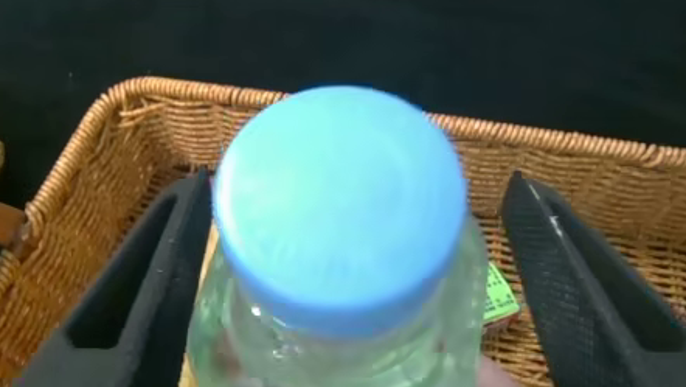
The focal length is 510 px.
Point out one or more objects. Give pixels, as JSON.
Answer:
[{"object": "water bottle", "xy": [339, 272]}]

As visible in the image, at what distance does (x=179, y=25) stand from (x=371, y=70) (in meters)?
0.154

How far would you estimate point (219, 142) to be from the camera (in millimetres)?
281

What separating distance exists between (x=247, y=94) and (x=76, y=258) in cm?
11.7

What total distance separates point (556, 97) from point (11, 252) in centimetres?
31.9

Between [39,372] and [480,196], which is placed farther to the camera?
[480,196]

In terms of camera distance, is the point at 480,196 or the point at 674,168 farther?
the point at 480,196

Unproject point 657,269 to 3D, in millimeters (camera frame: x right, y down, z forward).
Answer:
(162, 39, 265)

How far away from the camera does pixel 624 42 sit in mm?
365

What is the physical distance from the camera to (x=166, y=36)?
0.376m

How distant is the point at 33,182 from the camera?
0.303 m

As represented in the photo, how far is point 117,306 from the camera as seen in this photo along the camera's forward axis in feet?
0.287

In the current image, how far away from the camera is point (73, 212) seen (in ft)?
0.763

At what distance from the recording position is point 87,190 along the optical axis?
24.1cm

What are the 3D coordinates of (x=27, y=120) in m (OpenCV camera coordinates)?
(-0.214, -0.050, 0.333)

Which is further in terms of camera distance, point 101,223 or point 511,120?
point 511,120

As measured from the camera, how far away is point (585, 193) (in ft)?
0.842

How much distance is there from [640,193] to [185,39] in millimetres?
311
